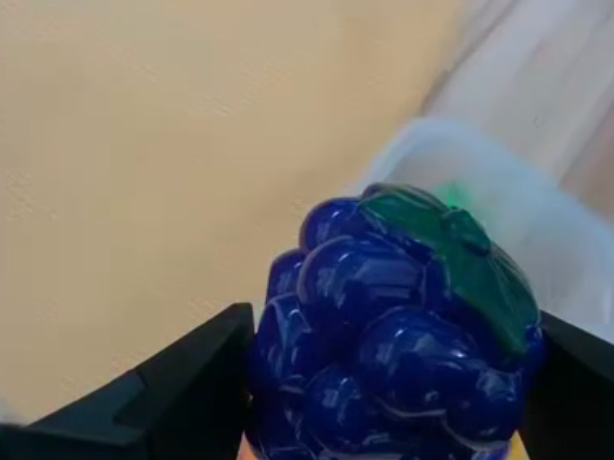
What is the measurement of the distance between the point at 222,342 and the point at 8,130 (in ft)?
0.524

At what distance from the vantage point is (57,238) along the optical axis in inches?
7.72

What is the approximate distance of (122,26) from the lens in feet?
0.705

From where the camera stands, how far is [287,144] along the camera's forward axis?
0.204 m

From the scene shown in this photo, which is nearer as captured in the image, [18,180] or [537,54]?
[18,180]

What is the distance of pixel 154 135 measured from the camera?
202 mm

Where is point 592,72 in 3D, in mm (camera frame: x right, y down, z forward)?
(159, -88, 287)

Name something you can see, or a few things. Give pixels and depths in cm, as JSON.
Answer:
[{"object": "green cap", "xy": [488, 271], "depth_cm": 8.3}]

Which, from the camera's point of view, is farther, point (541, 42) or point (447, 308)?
point (541, 42)

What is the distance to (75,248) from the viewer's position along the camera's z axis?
196 mm

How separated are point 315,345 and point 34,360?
151mm

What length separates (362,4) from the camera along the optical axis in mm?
228

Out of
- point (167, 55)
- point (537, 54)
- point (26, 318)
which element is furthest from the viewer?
point (537, 54)

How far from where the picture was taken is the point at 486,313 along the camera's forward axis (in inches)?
3.07

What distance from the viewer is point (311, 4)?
0.772ft

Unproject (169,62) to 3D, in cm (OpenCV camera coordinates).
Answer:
(-5.5, -6.7, 21.3)

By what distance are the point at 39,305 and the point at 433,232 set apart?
6.40 inches

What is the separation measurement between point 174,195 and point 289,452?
0.435ft
